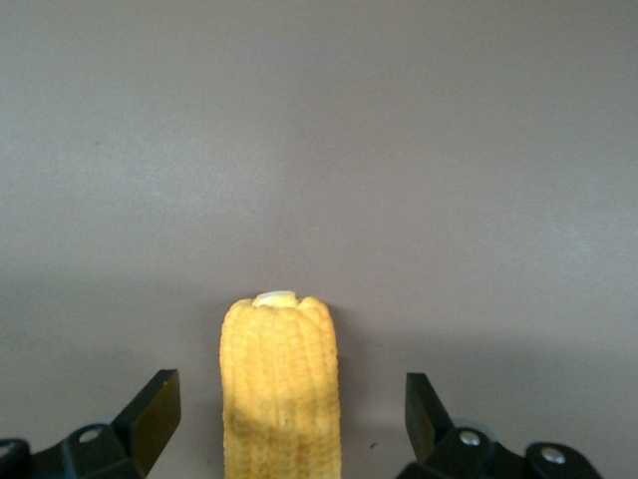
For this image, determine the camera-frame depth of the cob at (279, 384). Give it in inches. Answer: Somewhere near 5.9 inches.
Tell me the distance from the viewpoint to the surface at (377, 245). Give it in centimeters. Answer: I'd say 19.9 centimeters.
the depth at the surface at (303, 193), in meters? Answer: Somewhere near 0.201 meters.
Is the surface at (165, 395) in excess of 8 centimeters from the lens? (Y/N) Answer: Y
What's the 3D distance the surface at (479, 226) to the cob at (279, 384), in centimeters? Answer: Estimated: 12.6 centimeters.
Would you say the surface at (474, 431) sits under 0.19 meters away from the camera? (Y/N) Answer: Y
